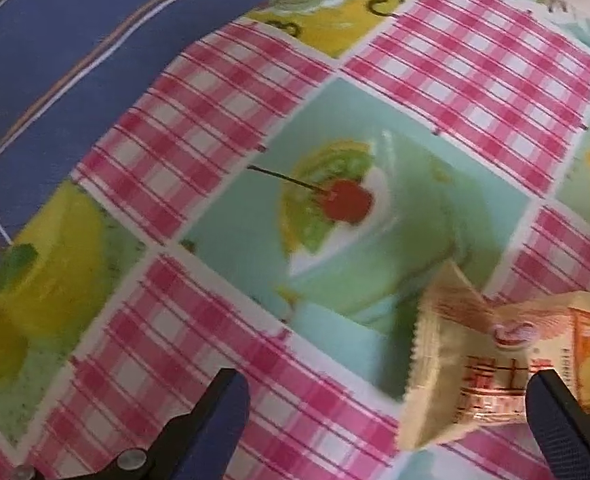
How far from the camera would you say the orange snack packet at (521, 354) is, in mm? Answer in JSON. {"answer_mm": 110}
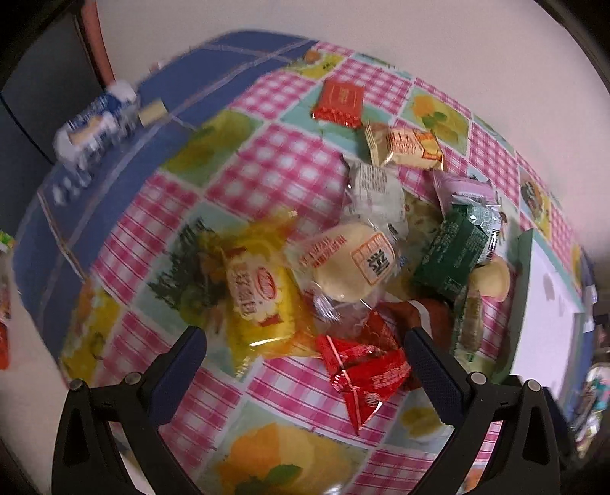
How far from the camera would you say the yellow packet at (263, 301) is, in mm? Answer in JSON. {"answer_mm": 134}
